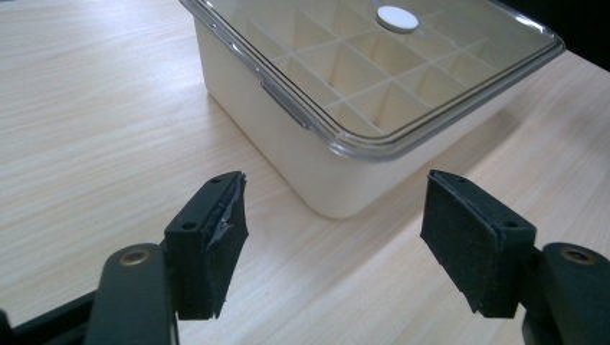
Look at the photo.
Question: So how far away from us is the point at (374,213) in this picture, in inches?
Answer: 9 in

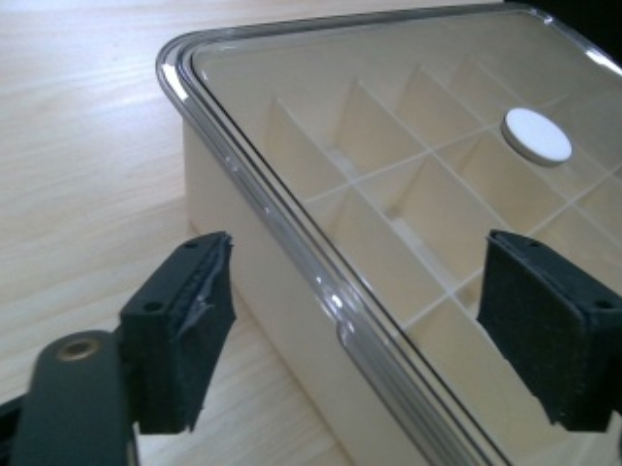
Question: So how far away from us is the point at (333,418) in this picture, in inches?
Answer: 6 in

